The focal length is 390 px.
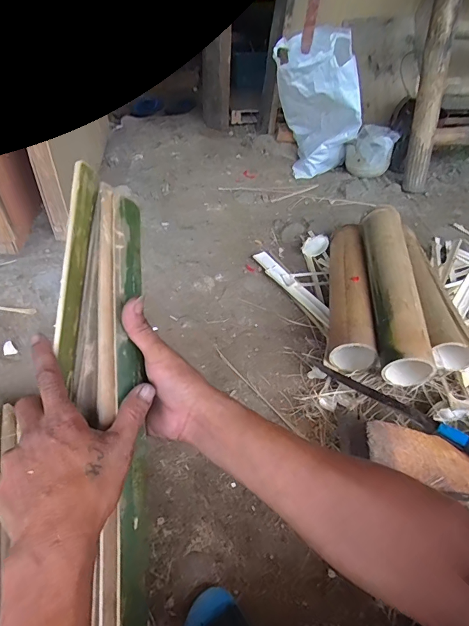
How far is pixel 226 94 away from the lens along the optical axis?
159.9 centimetres

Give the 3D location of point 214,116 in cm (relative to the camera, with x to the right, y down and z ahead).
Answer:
(-8.7, -84.4, 167.9)

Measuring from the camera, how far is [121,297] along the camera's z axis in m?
0.35

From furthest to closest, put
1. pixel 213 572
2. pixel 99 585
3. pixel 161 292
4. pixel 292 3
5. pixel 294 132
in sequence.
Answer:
1. pixel 294 132
2. pixel 292 3
3. pixel 161 292
4. pixel 213 572
5. pixel 99 585

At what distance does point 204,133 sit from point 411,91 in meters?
0.82

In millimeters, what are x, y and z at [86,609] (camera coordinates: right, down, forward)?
(-88, 176, 228)

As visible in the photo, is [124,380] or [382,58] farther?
[382,58]

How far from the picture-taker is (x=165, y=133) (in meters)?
1.63

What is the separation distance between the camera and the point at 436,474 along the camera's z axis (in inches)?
25.37

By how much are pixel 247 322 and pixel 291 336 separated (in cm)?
11.6

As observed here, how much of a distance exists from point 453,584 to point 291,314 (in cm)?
79.4

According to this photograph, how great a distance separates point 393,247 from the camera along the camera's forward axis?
94.0cm

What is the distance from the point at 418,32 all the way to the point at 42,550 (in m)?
1.83

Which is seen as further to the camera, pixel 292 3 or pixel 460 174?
pixel 460 174

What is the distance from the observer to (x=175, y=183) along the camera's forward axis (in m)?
1.39

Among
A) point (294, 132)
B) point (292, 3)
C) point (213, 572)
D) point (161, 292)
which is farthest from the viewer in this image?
point (294, 132)

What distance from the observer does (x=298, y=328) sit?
3.242 feet

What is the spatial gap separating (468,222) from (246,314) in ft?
3.17

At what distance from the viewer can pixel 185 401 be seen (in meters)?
0.34

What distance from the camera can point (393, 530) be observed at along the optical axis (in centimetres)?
28.5

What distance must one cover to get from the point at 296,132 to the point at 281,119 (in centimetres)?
9.7

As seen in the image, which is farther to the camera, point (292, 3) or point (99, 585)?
point (292, 3)

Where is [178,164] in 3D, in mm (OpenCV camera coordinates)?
(-211, -559, 1469)
